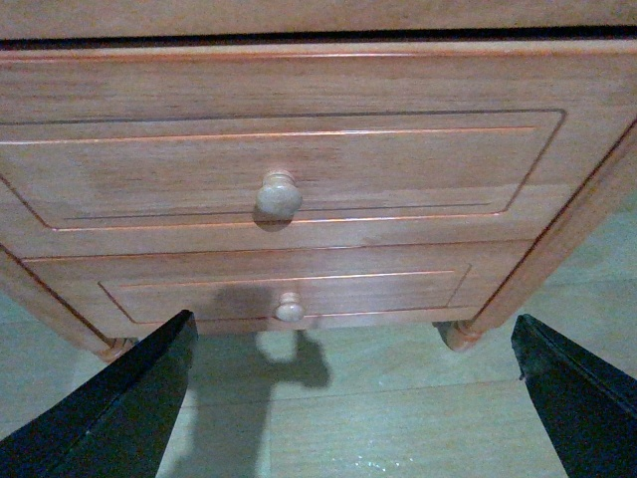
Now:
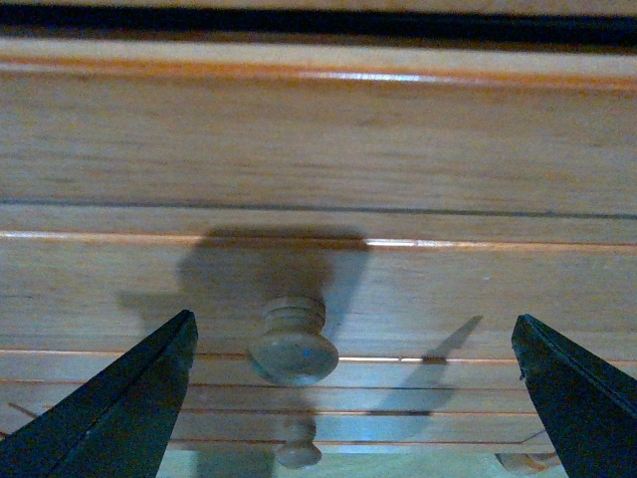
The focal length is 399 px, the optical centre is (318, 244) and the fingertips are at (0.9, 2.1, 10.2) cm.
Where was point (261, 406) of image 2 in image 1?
[263, 273]
